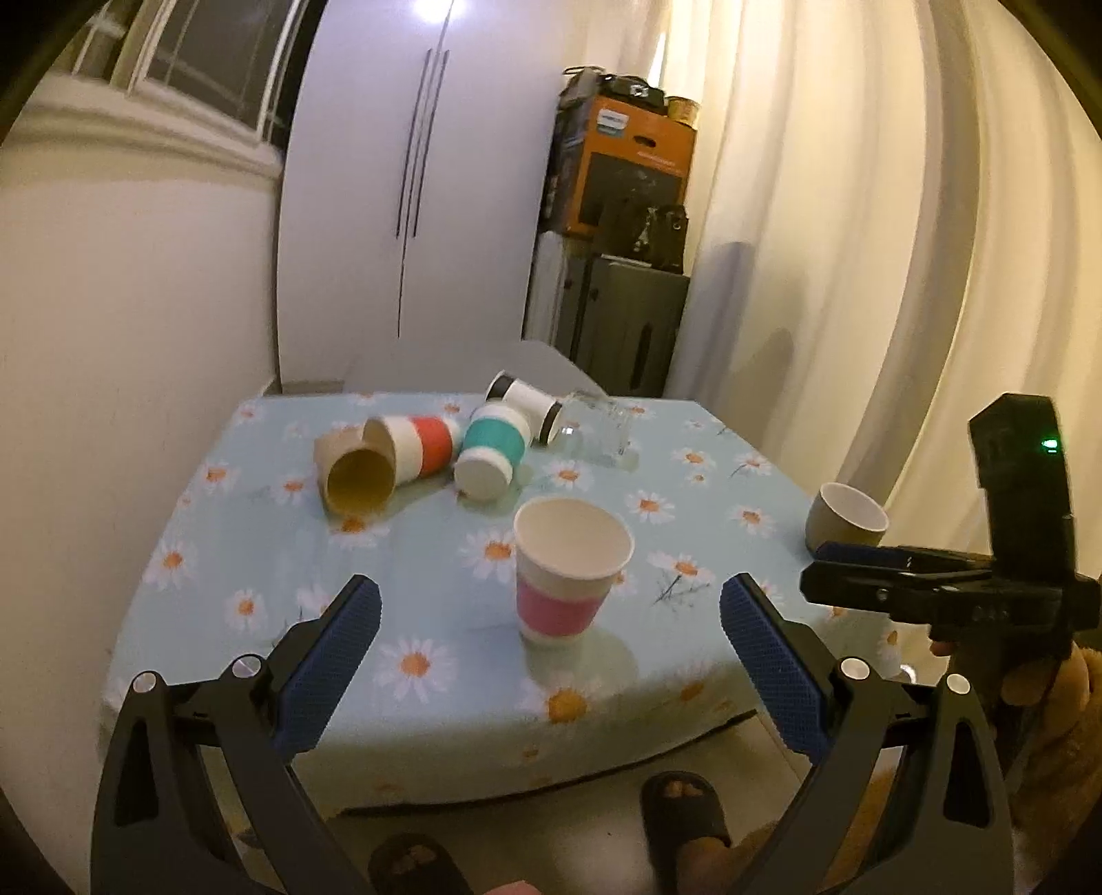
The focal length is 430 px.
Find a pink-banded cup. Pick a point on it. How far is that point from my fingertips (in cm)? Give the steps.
Where the fingertips would meet: pixel (552, 572), depth ~ 13.1 cm
Pink-banded cup: pixel (562, 579), depth ~ 23.2 cm
Ahead = object depth - fingertip depth = 23.2 - 13.1 = 10.1 cm
Right of the fingertips ~ 0.5 cm
Down from the fingertips ~ 3.1 cm
Total distance = sqrt(ahead**2 + right**2 + down**2) = sqrt(10.1**2 + 0.5**2 + 3.1**2) = 10.6 cm
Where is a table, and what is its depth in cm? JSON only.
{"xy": [228, 551], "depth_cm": 28.5}
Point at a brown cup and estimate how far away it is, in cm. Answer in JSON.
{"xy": [359, 476], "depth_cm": 37.7}
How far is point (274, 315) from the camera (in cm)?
134.9
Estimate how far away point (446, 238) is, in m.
1.409
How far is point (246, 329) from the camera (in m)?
1.080
